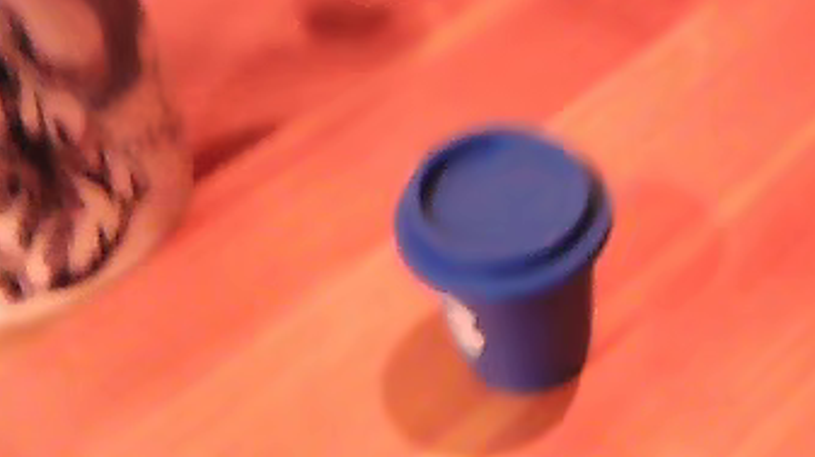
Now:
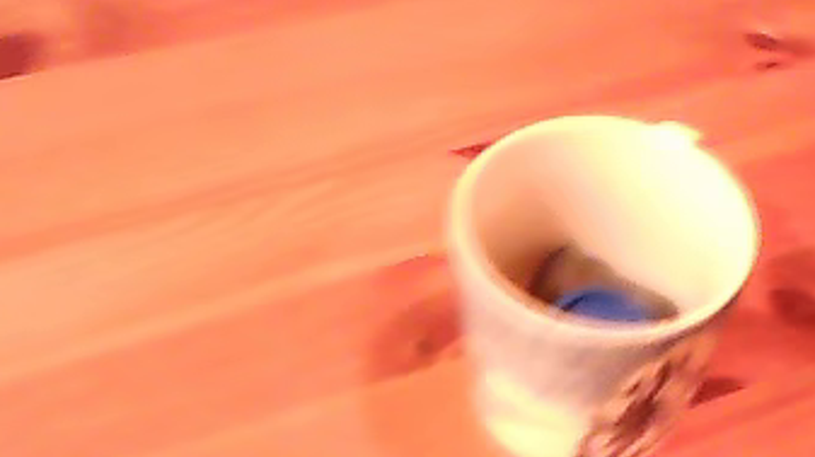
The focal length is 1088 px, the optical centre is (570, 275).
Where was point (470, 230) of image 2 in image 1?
out of view
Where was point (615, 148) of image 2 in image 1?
out of view
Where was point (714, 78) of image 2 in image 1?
out of view
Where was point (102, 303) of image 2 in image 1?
out of view
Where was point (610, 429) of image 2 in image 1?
out of view
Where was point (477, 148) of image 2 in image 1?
out of view
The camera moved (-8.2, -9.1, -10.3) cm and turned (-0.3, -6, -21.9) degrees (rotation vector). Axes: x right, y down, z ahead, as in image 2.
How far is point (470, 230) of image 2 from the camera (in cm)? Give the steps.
In image 1: out of view, so can't triangulate
Depth by eye ≈ 29.5 cm
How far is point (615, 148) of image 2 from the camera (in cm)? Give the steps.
In image 1: out of view, so can't triangulate
Depth by eye ≈ 32.5 cm
